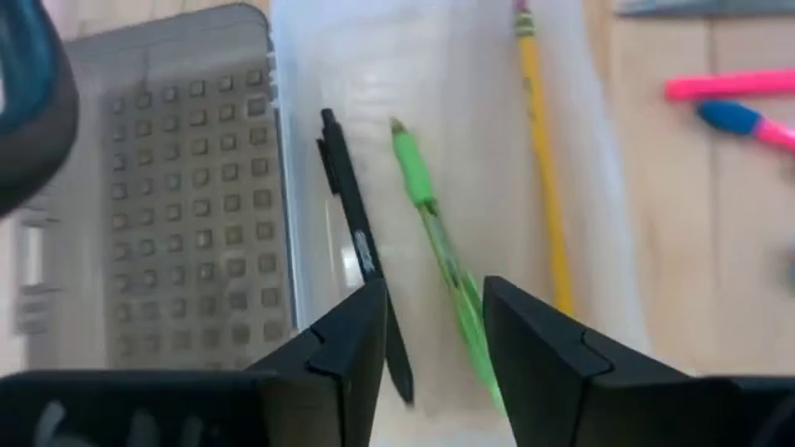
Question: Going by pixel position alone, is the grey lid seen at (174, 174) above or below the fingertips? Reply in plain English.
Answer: In the photo, the grey lid seen at (174, 174) is above the fingertips.

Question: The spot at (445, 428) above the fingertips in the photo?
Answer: No.

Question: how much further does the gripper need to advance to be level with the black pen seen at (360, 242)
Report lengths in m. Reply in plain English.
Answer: 0.076 m from the fingertips.

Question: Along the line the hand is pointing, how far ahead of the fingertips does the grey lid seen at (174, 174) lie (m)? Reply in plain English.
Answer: 0.117 m in the pointing direction.

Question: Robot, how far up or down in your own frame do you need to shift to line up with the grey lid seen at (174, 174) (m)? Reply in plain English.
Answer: Just 0.009 m up.

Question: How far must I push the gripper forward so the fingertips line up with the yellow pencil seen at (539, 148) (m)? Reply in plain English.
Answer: 0.092 m from the fingertips.

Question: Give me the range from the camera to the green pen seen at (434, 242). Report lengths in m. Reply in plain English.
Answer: 0.184 m.

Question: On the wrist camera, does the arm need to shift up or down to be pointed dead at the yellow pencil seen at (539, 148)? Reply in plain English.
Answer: Shift up, then it points at the yellow pencil seen at (539, 148).

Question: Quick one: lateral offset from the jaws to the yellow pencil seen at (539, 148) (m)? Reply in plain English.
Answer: Estimate: 0.054 m right.

